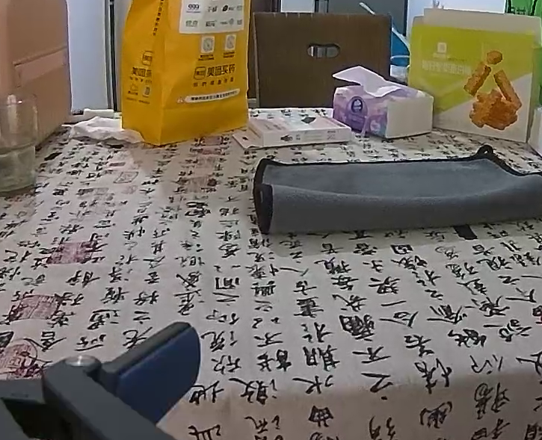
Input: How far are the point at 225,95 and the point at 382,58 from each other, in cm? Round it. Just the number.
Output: 86
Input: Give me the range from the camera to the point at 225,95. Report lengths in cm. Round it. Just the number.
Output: 83
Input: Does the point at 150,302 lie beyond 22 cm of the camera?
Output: Yes.
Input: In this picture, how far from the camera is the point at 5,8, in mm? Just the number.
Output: 621
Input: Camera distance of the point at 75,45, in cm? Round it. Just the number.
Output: 309
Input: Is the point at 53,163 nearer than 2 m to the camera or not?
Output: Yes.
